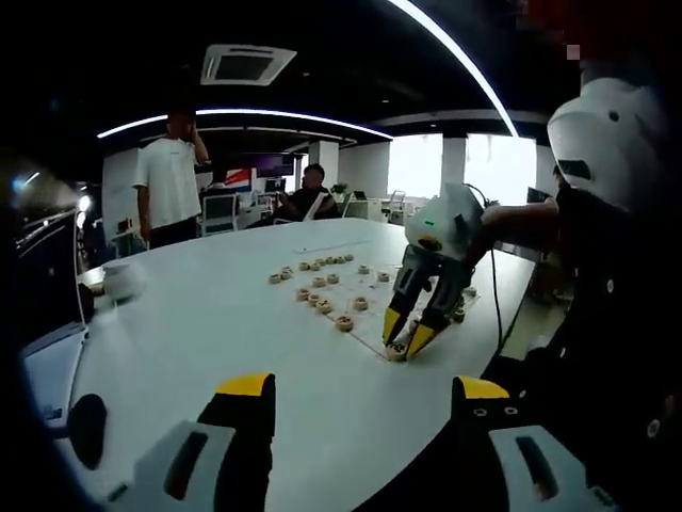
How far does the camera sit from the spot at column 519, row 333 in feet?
5.0
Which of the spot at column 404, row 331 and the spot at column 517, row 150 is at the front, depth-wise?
spot at column 404, row 331
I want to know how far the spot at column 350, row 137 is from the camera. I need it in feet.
16.9
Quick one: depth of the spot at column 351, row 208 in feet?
13.5
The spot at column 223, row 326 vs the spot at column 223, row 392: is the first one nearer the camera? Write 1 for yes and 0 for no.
0
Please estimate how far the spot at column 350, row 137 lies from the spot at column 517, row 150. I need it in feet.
13.6
